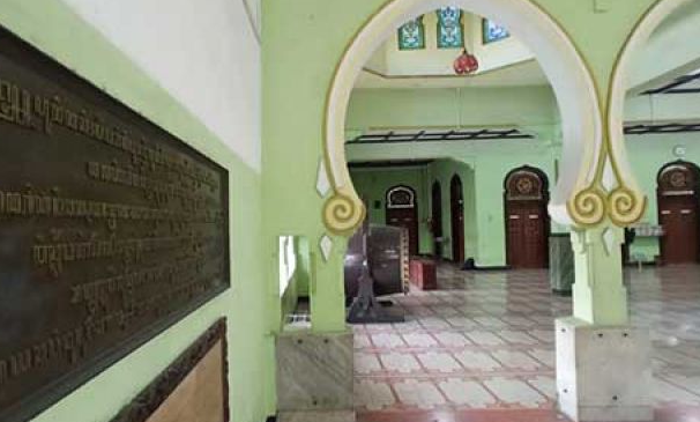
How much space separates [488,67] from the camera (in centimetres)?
886

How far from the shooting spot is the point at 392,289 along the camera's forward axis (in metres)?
9.74

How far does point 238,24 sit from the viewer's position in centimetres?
299

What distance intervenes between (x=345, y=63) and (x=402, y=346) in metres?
3.75

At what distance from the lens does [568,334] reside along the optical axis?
13.2 feet

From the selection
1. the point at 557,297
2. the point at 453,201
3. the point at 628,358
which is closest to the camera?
the point at 628,358

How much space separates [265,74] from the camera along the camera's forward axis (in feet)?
13.3

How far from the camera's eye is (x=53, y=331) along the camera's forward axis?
85 cm

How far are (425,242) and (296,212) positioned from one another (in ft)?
55.1

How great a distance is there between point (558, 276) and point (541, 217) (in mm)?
5575

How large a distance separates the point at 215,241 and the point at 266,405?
2.08 metres

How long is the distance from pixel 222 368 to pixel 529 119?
29.4 ft

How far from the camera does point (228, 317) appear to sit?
244cm

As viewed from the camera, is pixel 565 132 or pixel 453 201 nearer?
pixel 565 132

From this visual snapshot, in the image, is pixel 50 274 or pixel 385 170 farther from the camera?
pixel 385 170

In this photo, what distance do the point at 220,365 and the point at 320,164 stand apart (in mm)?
2104

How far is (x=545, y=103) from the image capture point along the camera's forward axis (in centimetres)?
1005

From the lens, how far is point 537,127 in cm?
1041

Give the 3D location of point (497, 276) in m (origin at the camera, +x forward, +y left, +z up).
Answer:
(14.50, -3.65, -1.64)

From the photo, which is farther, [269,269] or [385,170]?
[385,170]

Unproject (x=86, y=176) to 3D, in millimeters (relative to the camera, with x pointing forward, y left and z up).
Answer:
(983, 451, 59)

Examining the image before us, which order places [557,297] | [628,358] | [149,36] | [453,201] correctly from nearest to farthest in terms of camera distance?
1. [149,36]
2. [628,358]
3. [557,297]
4. [453,201]

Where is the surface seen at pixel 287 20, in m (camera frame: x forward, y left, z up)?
(4.07, 0.44, 1.33)
